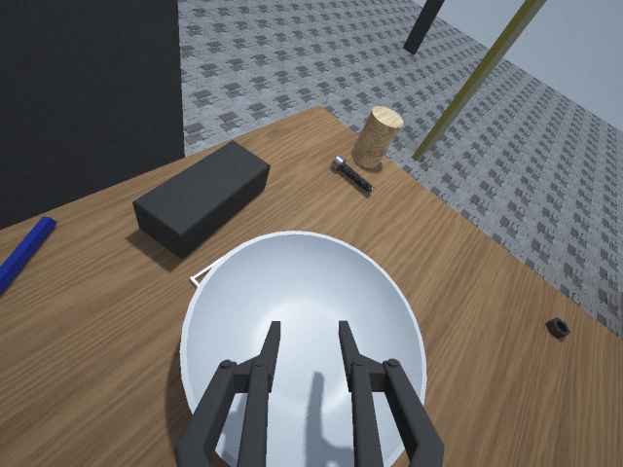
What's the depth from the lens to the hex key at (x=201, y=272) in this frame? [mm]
The camera is 213 mm from the hex key at (x=201, y=272).
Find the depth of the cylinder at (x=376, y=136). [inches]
Roughly 12.5 in from the viewpoint.
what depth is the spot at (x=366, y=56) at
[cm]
226.1 cm.
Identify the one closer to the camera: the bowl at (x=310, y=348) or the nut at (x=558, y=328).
That's the bowl.
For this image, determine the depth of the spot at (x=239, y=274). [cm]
Its depth is about 20.1 cm.
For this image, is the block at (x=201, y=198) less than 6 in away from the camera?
no
